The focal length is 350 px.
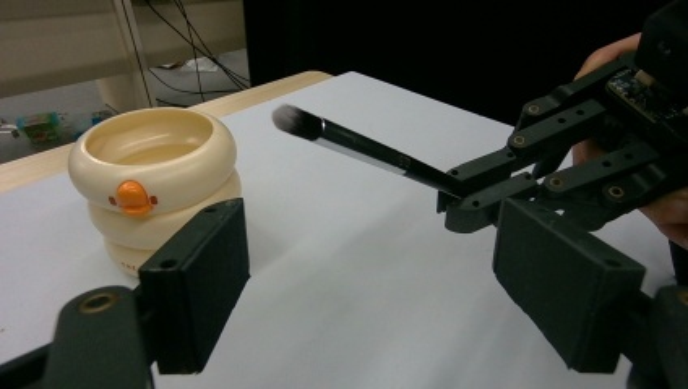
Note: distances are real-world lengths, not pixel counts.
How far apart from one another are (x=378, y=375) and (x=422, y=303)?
0.213ft

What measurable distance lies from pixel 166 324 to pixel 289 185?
299mm

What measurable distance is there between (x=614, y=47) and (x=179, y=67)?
262.5 centimetres

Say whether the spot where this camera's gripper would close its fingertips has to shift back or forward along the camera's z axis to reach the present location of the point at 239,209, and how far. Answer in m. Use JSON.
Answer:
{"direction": "back", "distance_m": 0.020}

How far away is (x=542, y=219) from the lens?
8.1 cm

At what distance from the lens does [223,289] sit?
8.2 cm

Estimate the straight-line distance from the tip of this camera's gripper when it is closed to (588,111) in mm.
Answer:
130

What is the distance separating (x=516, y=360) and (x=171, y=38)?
1.729m

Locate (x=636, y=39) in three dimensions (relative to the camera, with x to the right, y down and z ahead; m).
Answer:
(0.150, -0.080, 0.179)

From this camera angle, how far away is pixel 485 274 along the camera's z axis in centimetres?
28.8

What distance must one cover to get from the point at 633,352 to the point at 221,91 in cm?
229.5

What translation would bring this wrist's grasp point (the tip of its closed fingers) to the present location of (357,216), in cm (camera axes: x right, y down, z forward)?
(0.3, 1.3, 22.0)

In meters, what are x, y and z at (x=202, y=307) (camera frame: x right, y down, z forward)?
(-0.029, 0.023, 0.072)

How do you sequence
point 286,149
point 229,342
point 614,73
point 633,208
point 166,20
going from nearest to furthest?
1. point 633,208
2. point 614,73
3. point 229,342
4. point 286,149
5. point 166,20

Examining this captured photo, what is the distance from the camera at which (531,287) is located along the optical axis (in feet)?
0.272

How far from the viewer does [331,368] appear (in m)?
0.217

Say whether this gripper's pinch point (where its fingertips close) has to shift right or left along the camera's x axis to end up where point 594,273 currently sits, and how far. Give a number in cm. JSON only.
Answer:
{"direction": "right", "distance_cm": 3.7}

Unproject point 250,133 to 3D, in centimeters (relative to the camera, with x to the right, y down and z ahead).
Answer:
(-11.8, -7.7, 44.4)

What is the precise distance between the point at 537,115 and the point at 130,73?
1.709m

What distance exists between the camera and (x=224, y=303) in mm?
84

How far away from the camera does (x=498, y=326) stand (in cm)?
25.0

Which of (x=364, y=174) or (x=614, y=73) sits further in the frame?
(x=364, y=174)

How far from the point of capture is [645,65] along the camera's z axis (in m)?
0.155

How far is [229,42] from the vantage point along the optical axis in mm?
1716

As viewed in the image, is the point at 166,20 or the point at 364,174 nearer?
the point at 364,174

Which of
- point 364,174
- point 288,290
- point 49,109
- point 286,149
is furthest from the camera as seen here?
point 49,109

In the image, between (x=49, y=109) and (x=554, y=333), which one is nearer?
(x=554, y=333)
